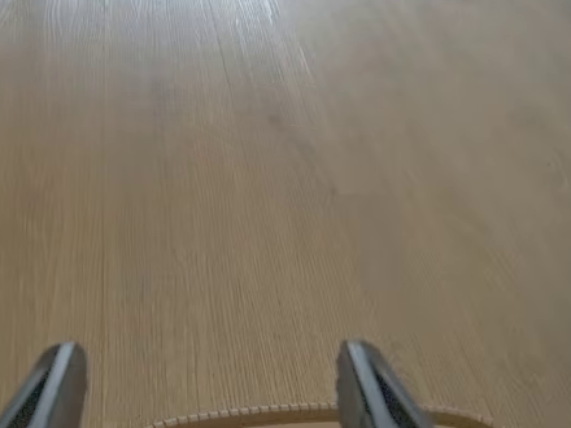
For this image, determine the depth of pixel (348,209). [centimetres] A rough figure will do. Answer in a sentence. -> Looking through the camera, pixel (348,209) is about 79 cm away.
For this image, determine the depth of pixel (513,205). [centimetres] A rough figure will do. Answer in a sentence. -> Looking through the camera, pixel (513,205) is about 85 cm away.
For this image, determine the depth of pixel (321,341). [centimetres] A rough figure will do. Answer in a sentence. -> Looking through the camera, pixel (321,341) is about 63 cm away.
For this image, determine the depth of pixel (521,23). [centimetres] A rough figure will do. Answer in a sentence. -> Looking through the camera, pixel (521,23) is about 127 cm away.
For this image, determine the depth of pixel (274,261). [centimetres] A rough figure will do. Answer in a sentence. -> Looking through the camera, pixel (274,261) is about 71 cm away.
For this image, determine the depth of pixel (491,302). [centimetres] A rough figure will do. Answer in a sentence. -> Looking through the camera, pixel (491,302) is about 71 cm away.
